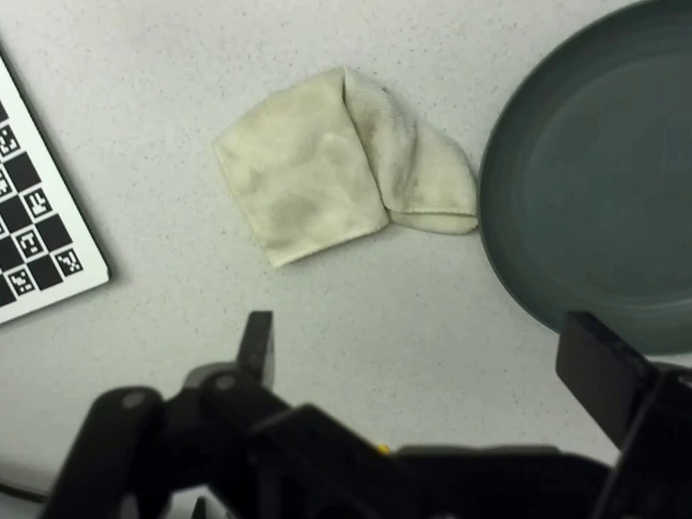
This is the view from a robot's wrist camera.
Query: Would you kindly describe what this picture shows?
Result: A black gripper is seen over a pale speckled surface holding a crumpled, folded cream cloth, a dark round plate and part of a board with black and white markings.
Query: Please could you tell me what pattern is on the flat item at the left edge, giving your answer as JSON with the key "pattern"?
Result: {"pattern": "black and white checkerboard with small square code markers"}
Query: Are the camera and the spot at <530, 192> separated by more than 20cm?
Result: yes
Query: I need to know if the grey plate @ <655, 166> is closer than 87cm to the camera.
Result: yes
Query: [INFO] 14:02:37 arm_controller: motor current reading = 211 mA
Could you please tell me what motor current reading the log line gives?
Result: The motor current reading is 211 mA.
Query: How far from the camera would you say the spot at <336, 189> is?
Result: about 41.7cm
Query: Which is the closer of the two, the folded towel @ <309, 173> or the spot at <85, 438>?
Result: the spot at <85, 438>
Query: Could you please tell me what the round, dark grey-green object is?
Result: It looks like a plate.
